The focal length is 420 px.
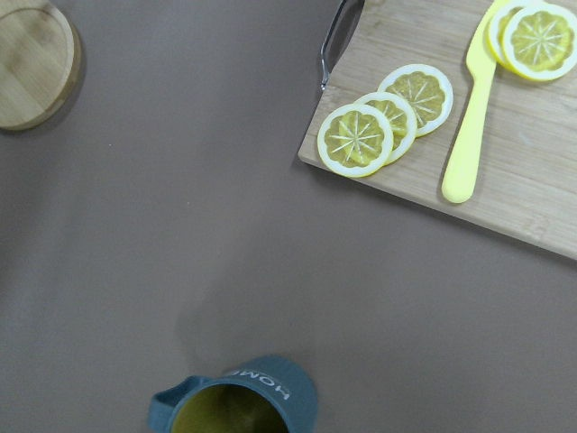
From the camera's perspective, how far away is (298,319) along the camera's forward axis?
0.339 metres

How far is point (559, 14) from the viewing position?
30.3 centimetres

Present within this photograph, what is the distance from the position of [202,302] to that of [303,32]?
25.4 cm

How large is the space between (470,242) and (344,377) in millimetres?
142

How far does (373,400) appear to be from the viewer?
31.9 centimetres

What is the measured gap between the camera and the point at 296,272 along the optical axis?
34.4cm

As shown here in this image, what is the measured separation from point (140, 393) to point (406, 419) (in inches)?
8.67

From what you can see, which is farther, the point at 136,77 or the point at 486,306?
the point at 136,77

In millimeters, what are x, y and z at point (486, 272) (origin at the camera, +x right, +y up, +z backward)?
(148, -43, -314)

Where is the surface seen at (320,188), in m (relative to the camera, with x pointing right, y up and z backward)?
(0.026, 0.022, -0.349)

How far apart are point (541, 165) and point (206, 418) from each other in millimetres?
298

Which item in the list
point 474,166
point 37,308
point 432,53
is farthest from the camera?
point 37,308

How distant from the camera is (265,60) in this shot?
1.230ft

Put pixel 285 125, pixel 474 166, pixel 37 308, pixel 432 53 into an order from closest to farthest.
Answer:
1. pixel 474 166
2. pixel 432 53
3. pixel 285 125
4. pixel 37 308

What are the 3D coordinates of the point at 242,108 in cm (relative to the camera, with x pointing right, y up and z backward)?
(-4.2, 9.5, -37.3)

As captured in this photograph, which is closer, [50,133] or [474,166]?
[474,166]

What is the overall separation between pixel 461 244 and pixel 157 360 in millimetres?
269

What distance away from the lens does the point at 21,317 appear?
0.392 m

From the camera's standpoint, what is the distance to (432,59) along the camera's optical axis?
32.7 cm

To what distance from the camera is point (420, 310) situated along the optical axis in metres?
0.320

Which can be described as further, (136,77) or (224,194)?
(136,77)

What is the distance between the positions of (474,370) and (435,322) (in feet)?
0.140

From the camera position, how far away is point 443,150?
0.316m
